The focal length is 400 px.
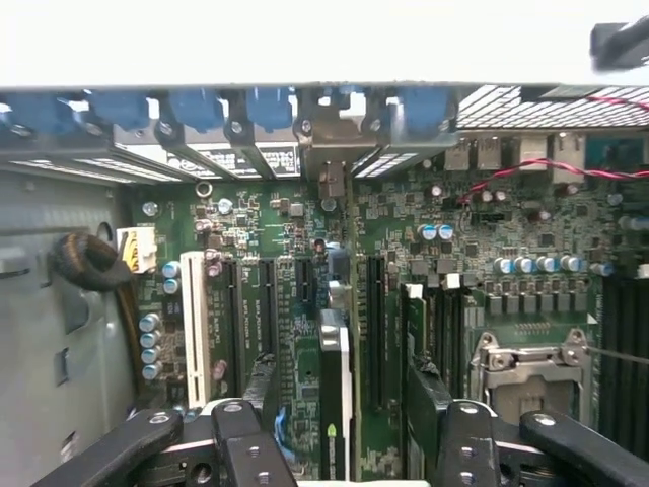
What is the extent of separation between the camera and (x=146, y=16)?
7.5 cm

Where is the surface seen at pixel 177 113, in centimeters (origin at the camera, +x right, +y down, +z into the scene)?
(-3.8, -3.5, 10.4)

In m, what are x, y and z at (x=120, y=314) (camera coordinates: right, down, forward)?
(-0.113, 0.037, 0.220)

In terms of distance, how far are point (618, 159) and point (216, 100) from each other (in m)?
0.236

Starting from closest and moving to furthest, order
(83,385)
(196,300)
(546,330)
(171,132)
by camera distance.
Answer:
(171,132) < (83,385) < (196,300) < (546,330)

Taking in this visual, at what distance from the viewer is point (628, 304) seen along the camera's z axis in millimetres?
239

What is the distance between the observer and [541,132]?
197mm

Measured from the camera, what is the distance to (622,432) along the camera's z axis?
9.63 inches

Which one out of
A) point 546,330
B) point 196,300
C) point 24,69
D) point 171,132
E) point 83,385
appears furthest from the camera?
point 546,330

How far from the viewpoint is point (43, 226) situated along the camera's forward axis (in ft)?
0.520

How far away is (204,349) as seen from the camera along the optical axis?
8.78 inches

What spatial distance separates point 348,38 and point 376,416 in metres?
0.217

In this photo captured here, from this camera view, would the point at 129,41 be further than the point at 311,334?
No

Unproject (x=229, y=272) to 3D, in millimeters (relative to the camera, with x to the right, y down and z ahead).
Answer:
(-52, 13, 220)

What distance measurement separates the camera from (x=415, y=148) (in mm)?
125

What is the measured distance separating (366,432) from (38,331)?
0.180 meters

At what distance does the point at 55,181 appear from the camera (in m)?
0.166

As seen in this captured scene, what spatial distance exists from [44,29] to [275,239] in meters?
0.160

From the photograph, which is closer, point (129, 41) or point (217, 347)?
point (129, 41)

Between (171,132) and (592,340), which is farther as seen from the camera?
(592,340)

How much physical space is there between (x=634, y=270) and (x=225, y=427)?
248 millimetres

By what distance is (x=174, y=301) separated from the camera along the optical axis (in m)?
0.227

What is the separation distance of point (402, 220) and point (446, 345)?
78 millimetres
